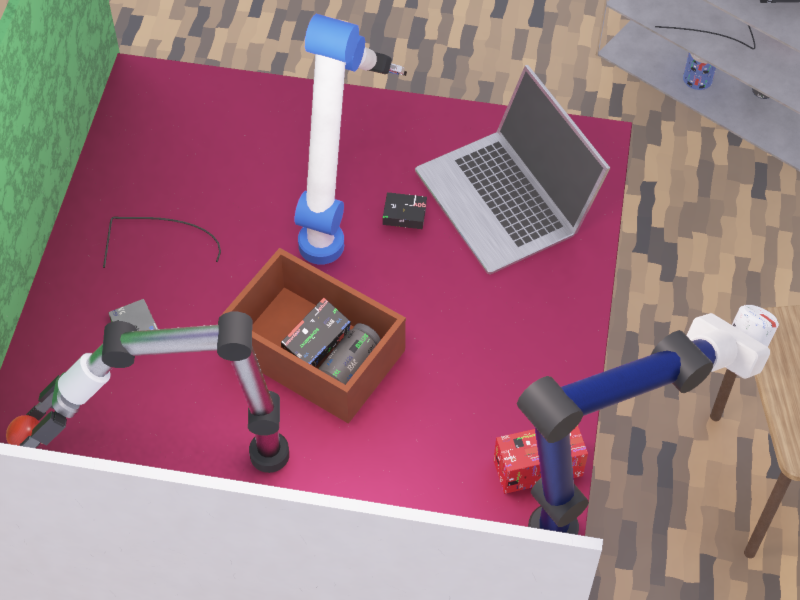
- How far is the laptop near (518,180) from where the picture was taken (m)?
- 3.27 m.
- Quick one: depth of the jar near (350,353) (m)?
- 2.96 m.
- Is the spot at (521,166) nearer the camera than the spot at (522,464), or is it the reverse?
- The spot at (522,464).
- depth from camera for the box near (317,333)
Answer in m.
- 2.92 m.
- Now find how far the laptop near (518,180) is from the jar near (350,353). Answer in m.
- 0.59 m.
